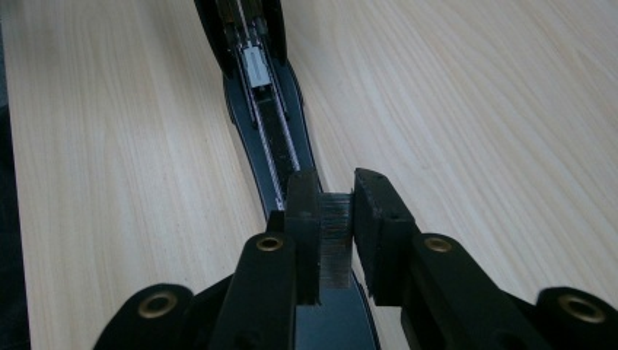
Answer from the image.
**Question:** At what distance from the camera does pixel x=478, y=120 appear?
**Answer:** 0.230 m

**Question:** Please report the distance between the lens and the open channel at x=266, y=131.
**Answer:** 0.195 m

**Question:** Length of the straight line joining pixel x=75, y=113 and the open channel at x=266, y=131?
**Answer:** 0.156 m

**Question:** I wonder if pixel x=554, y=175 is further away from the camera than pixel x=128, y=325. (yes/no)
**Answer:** yes

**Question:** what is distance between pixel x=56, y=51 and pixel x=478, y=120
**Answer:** 0.334 m

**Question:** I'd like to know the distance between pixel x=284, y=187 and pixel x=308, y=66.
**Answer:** 0.107 m

